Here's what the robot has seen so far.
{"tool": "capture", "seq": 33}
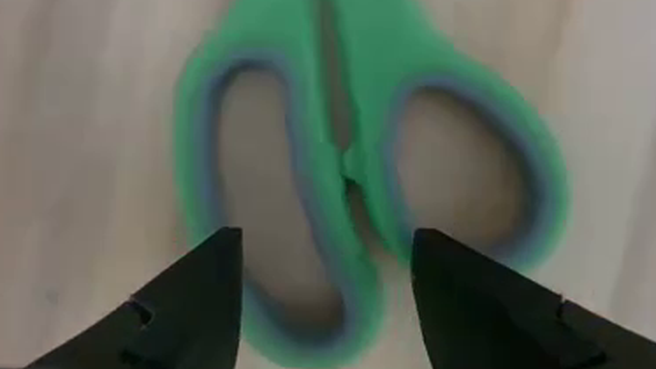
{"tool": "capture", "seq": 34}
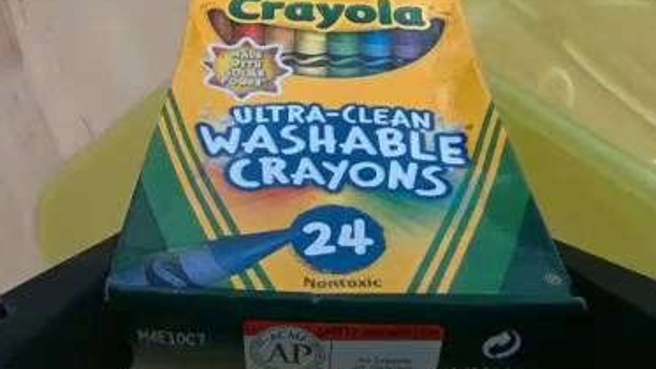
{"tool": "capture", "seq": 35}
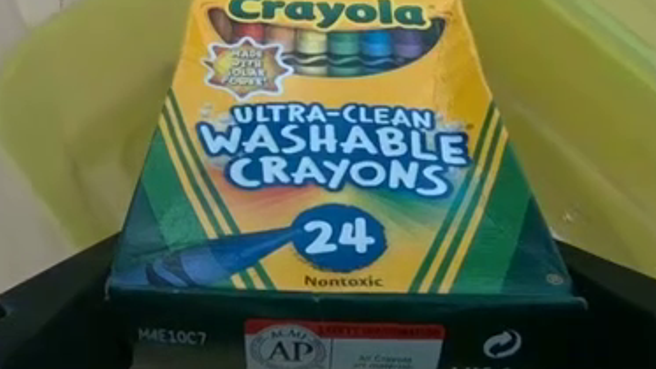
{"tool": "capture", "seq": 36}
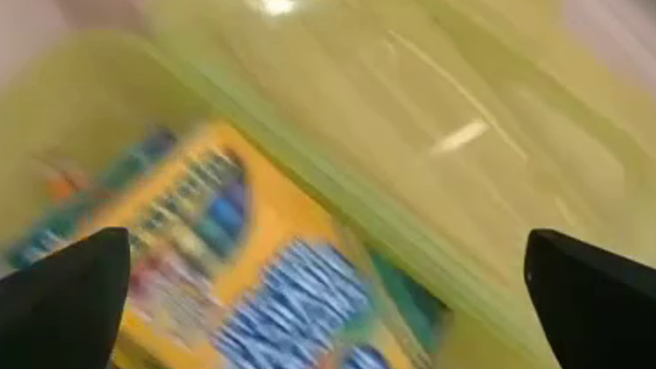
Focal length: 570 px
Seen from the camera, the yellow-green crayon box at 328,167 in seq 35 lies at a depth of 91 millimetres.
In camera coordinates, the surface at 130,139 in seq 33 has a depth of 118 millimetres.
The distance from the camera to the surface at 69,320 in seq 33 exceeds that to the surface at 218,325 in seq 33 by 42 millimetres.
